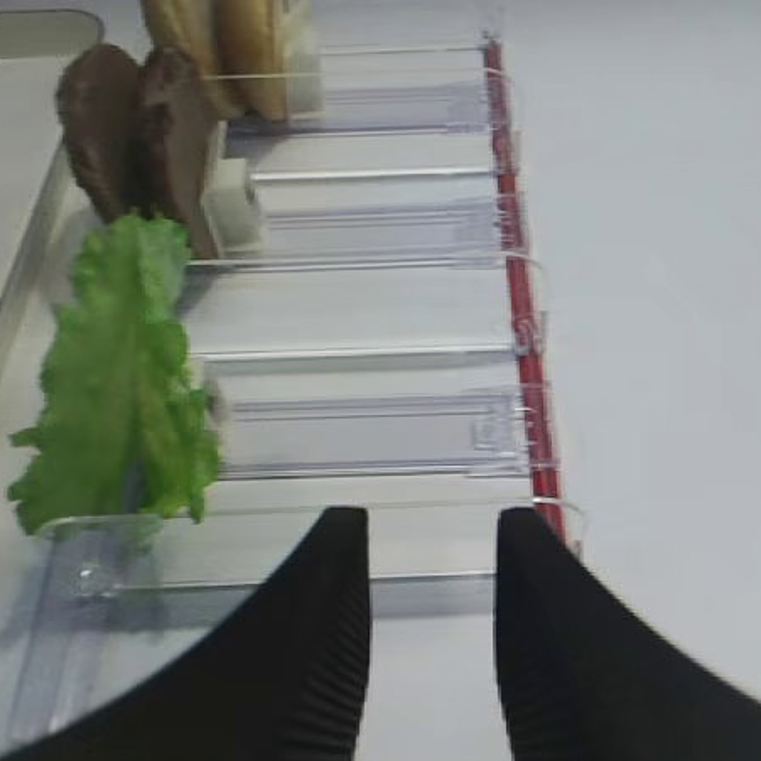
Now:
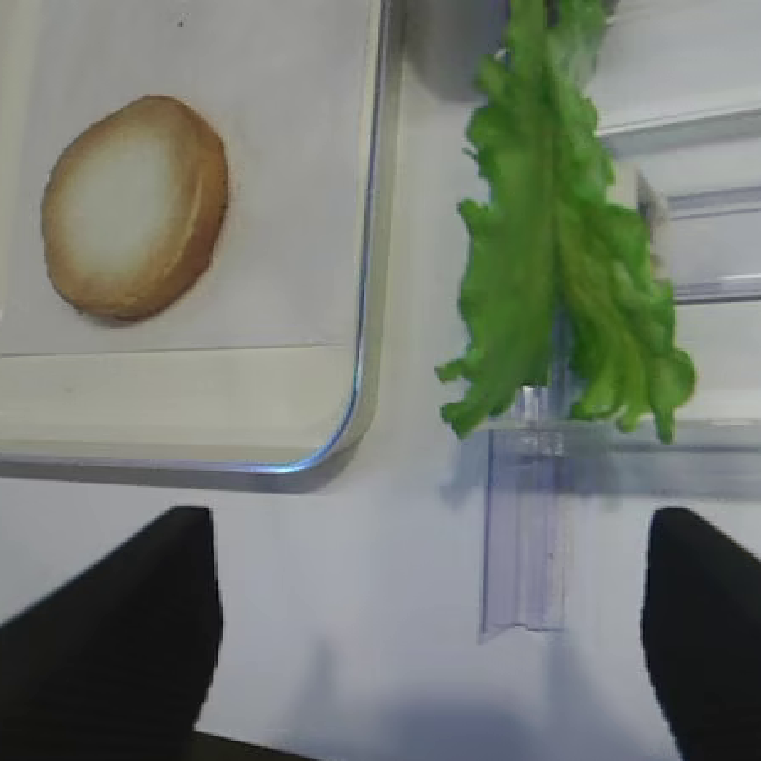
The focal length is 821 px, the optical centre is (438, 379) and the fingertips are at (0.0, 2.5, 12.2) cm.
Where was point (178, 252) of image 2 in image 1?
out of view
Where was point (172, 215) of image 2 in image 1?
out of view
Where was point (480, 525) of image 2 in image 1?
[19, 662]
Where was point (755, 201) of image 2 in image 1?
[296, 411]
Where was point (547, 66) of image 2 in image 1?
[138, 255]
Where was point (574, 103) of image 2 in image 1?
[155, 284]
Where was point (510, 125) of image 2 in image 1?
[104, 272]
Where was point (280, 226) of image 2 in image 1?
out of view
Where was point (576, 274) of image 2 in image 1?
[146, 418]
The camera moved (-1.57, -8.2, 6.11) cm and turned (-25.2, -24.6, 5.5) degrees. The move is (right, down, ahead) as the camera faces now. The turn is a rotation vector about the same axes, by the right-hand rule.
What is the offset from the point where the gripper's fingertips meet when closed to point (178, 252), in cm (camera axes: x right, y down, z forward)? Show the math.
In image 1: out of view, so can't triangulate
Depth ~ 32.8 cm
Right of the camera = (x - centre x) * depth / focal length = (178 - 438) * 32.8 / 821 = -10.4 cm
Down from the camera = (y - centre y) * depth / focal length = (252 - 379) * 32.8 / 821 = -5.1 cm
Offset = (right, down, depth) - fingertips = (-10.4, -5.1, 32.8) - (0.0, 2.5, 12.2) = (-10.4, -7.6, 20.6) cm
Between the fingers? no
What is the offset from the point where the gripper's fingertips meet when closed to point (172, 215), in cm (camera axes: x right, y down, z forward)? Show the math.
In image 1: out of view, so can't triangulate
Depth ~ 33.3 cm
Right of the camera = (x - centre x) * depth / focal length = (172 - 438) * 33.3 / 821 = -10.8 cm
Down from the camera = (y - centre y) * depth / focal length = (215 - 379) * 33.3 / 821 = -6.7 cm
Offset = (right, down, depth) - fingertips = (-10.8, -6.7, 33.3) - (0.0, 2.5, 12.2) = (-10.8, -9.2, 21.1) cm
Between the fingers? no
